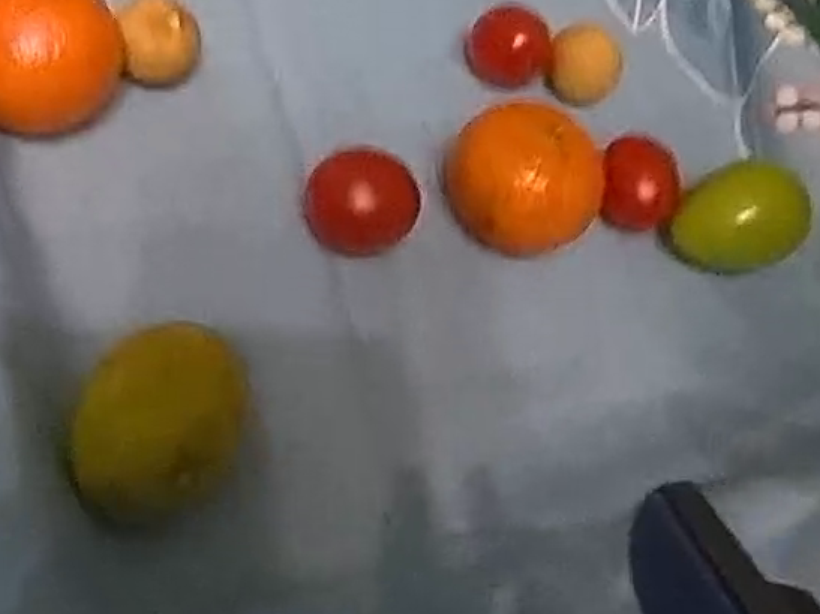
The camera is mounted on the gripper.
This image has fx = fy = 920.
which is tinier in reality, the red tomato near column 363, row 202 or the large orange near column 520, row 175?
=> the red tomato
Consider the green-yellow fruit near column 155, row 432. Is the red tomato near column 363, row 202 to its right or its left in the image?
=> right
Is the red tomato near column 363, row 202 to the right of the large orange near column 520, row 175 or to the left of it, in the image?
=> left
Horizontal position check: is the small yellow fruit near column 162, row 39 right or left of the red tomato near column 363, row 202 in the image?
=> left
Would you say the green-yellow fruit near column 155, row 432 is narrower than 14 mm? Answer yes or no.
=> no
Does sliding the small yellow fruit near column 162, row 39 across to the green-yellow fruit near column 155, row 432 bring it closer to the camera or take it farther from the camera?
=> closer
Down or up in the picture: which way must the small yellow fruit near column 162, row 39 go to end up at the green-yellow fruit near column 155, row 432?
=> down
